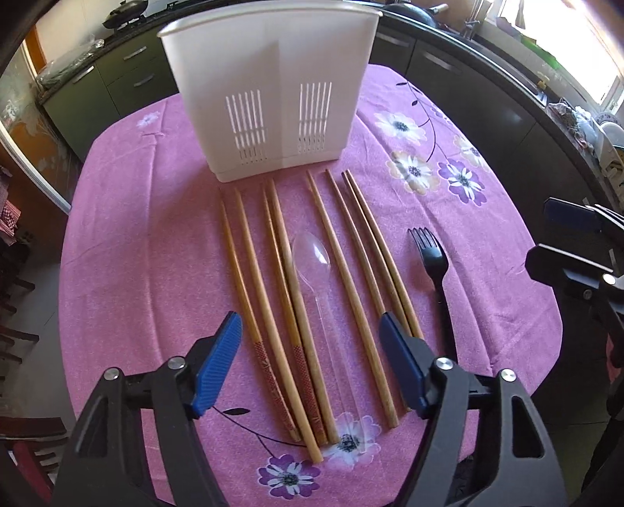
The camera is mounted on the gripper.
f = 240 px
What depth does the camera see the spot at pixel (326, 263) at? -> The spot at pixel (326, 263) has a depth from the camera of 194 mm.
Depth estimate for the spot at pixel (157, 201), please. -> The spot at pixel (157, 201) is at a depth of 212 mm.
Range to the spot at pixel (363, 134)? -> The distance between the lens and the spot at pixel (363, 134) is 258 mm.
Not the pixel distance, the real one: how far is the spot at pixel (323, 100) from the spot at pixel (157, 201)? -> Between the spot at pixel (323, 100) and the spot at pixel (157, 201), the distance is 190 mm.
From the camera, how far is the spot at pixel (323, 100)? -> The camera sees the spot at pixel (323, 100) at a depth of 159 mm.
